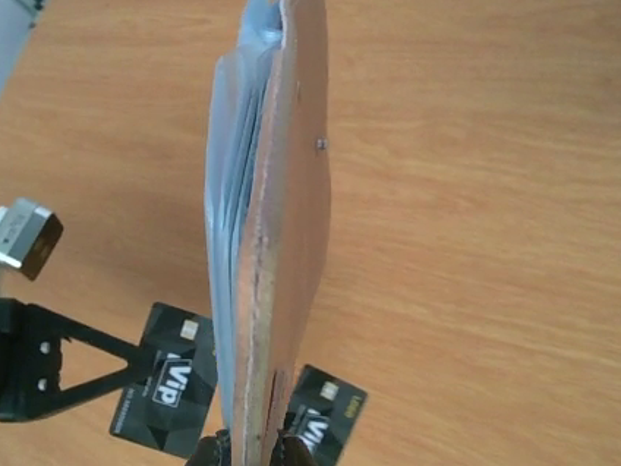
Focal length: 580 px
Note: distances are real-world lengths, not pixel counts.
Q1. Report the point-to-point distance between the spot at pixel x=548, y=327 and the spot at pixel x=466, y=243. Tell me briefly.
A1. Close to 7.7 cm.

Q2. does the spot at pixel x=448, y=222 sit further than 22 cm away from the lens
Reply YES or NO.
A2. YES

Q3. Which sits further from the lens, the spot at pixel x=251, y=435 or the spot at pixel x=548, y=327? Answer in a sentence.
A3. The spot at pixel x=548, y=327 is deeper.

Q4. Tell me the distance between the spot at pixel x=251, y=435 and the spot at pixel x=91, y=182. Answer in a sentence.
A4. It's about 56.5 cm.

